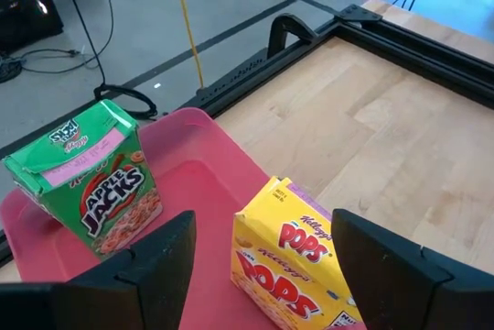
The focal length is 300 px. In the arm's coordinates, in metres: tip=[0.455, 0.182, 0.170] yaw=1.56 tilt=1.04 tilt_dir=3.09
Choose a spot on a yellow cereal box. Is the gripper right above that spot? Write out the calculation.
Yellow cereal box: pixel (285, 269)
Going straight down, the gripper lands at: (234, 323)
Offset right in the image ~ 0.023 m
Offset up in the image ~ 0.007 m
Image right, in the arm's axes = (cos(yaw), sin(yaw)) = (cos(1.56), sin(1.56)) = (0.011, 1.000)
Image up, in the arm's axes = (-sin(yaw), cos(yaw)) = (-1.000, 0.011)
Move = offset right * image right + offset up * image up = 0.023 * (0.011, 1.000) + 0.007 * (-1.000, 0.011) = (-0.007, 0.023) m
Target = tip + move = (0.455, 0.182) + (-0.007, 0.023) = (0.448, 0.205) m
Length of the move = sqrt((-0.007)**2 + 0.023**2) = 0.024 m
Lined up (within 0.02 m)? 0.024 >= 0.02, so no
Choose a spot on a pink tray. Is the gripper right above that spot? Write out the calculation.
Pink tray: pixel (210, 179)
Going straight down, the gripper lands at: (234, 323)
Offset right in the image ~ -0.025 m
Offset up in the image ~ 0.138 m
Image right, in the arm's axes = (cos(yaw), sin(yaw)) = (cos(1.56), sin(1.56)) = (0.011, 1.000)
Image up, in the arm's axes = (-sin(yaw), cos(yaw)) = (-1.000, 0.011)
Move = offset right * image right + offset up * image up = -0.025 * (0.011, 1.000) + 0.138 * (-1.000, 0.011) = (-0.138, -0.023) m
Target = tip + move = (0.455, 0.182) + (-0.138, -0.023) = (0.317, 0.159) m
Length of the move = sqrt((-0.138)**2 + (-0.023)**2) = 0.140 m
Lined up (within 0.02 m)? 0.140 >= 0.02, so no
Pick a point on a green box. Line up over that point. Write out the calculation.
Green box: pixel (80, 170)
Going straight down, the gripper lands at: (234, 323)
Offset right in the image ~ -0.104 m
Offset up in the image ~ 0.062 m
Image right, in the arm's axes = (cos(yaw), sin(yaw)) = (cos(1.56), sin(1.56)) = (0.011, 1.000)
Image up, in the arm's axes = (-sin(yaw), cos(yaw)) = (-1.000, 0.011)
Move = offset right * image right + offset up * image up = -0.104 * (0.011, 1.000) + 0.062 * (-1.000, 0.011) = (-0.063, -0.103) m
Target = tip + move = (0.455, 0.182) + (-0.063, -0.103) = (0.392, 0.079) m
Length of the move = sqrt((-0.063)**2 + (-0.103)**2) = 0.121 m
Lined up before the move (within 0.02 m)? 0.121 >= 0.02, so no
